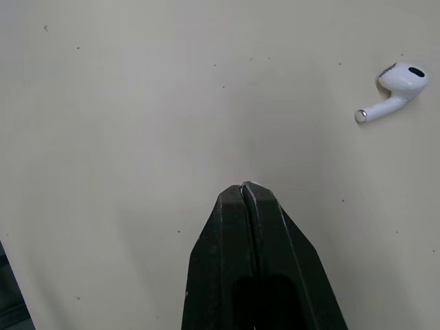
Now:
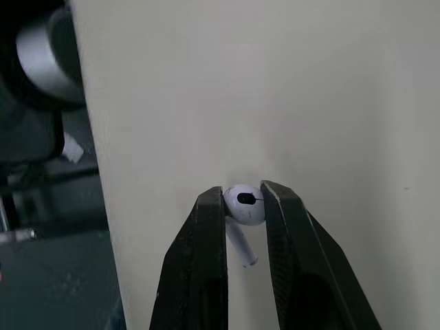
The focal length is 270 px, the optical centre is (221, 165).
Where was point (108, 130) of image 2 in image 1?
[14, 214]
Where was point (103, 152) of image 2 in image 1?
[13, 240]
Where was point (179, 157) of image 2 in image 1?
[98, 224]
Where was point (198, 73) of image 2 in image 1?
[98, 134]
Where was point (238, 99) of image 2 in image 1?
[145, 151]
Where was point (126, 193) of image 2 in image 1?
[49, 278]
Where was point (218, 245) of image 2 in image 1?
on the gripper
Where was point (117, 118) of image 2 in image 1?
[21, 199]
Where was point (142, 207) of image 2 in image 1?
[70, 288]
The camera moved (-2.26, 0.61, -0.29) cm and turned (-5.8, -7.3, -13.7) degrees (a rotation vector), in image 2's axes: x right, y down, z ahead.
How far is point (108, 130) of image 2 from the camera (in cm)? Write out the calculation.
Match in image 1: (14, 214)
Lens distortion: small
Corrected for the turn = (14, 214) rotated by (5.8, 7.3, 13.7) degrees = (63, 142)
Shift in x = 63 - 108 = -45 px
Pixels from centre = 63 - 221 = -158 px
Depth = (focal length × move right - pixels from centre × move ahead) / shift = (270 × (-2.26) - (-158) × (-0.29)) / (-45) = (-610.2 - 45.82) / (-45) = -656.02 / (-45) = 14.6 cm
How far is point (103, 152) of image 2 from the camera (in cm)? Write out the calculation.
Match in image 1: (13, 240)
Lens distortion: small
Corrected for the turn = (13, 240) rotated by (5.8, 7.3, 13.7) degrees = (58, 164)
Shift in x = 58 - 103 = -45 px
Pixels from centre = 58 - 221 = -163 px
Depth = (focal length × move right - pixels from centre × move ahead) / shift = (270 × (-2.26) - (-163) × (-0.29)) / (-45) = (-610.2 - 47.27) / (-45) = -657.47 / (-45) = 14.6 cm
